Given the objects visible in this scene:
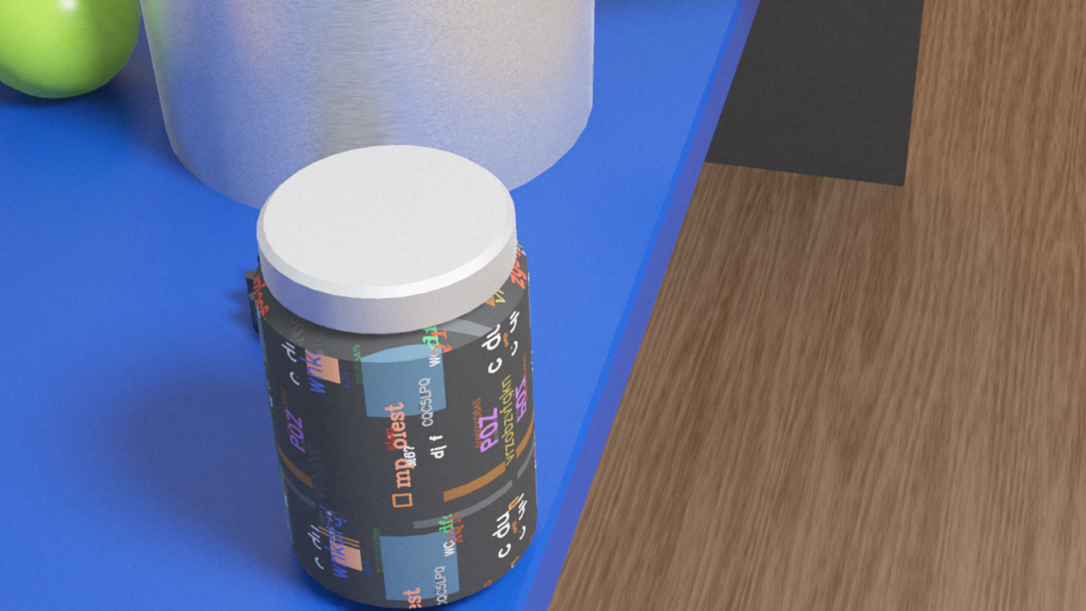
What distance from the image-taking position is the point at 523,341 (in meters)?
0.52

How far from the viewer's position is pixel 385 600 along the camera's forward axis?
0.54m

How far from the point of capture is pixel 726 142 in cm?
227.7

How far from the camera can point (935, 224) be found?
219.4 cm

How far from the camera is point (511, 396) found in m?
0.52

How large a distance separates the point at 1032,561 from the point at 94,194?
125.6cm

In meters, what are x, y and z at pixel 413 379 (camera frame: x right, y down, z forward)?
(-0.032, 0.019, 0.496)

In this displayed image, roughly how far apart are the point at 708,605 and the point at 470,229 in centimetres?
129.5

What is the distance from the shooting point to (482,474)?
1.724 ft

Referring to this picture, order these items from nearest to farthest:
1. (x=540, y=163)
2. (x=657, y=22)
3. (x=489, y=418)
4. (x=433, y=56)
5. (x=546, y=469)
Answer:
(x=489, y=418) < (x=546, y=469) < (x=433, y=56) < (x=540, y=163) < (x=657, y=22)

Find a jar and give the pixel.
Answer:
(399, 373)

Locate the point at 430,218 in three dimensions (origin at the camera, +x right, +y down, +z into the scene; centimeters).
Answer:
(-2.9, -2.2, 50.5)

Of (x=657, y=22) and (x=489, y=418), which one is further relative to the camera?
(x=657, y=22)

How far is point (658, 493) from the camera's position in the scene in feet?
6.12

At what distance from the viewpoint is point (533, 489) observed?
558mm

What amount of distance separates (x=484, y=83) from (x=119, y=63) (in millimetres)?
164

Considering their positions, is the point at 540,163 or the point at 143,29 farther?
the point at 143,29

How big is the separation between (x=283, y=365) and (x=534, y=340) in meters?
0.15
